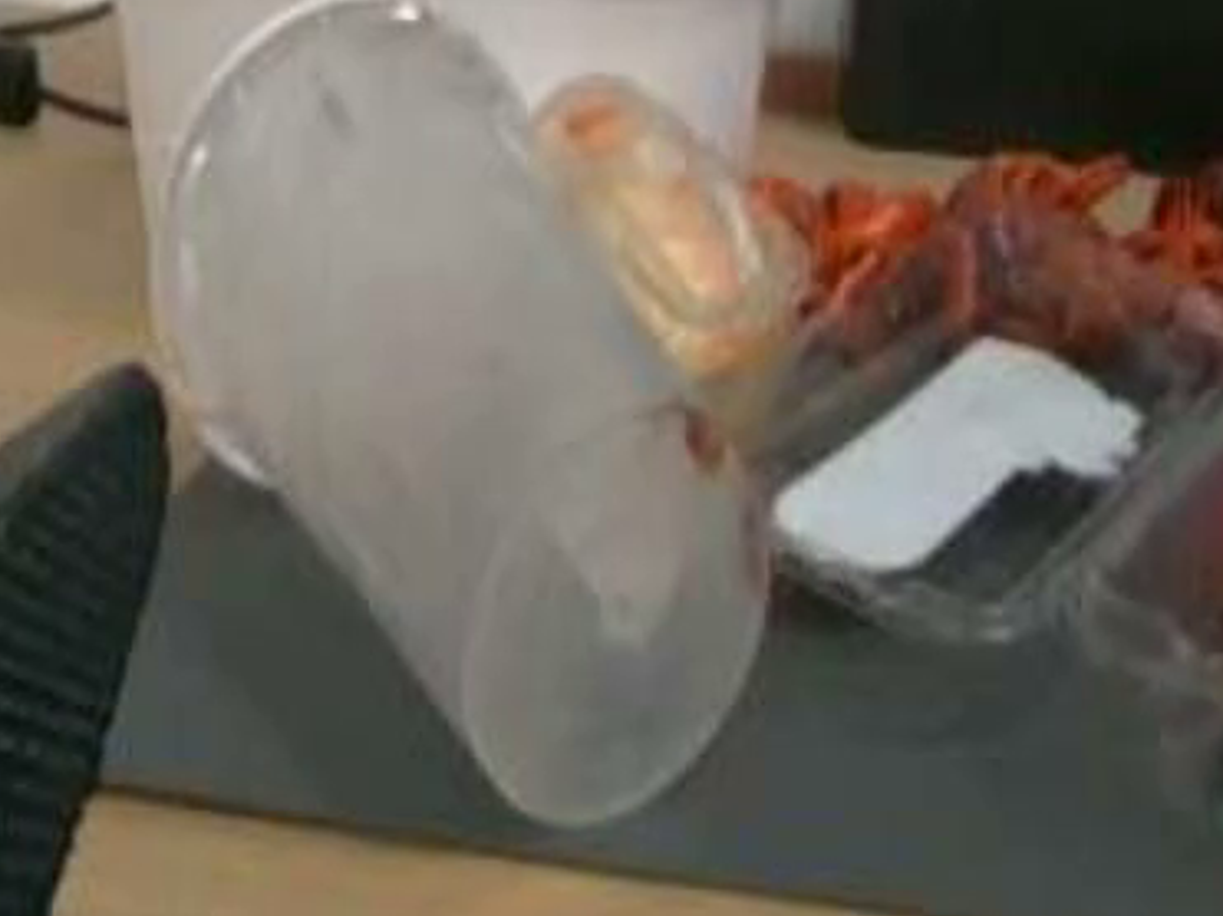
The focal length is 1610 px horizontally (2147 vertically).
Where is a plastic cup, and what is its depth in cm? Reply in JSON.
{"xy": [407, 331], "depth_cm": 26.9}
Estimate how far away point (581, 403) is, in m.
0.248
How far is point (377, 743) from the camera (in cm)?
27.6
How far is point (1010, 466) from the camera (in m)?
0.367
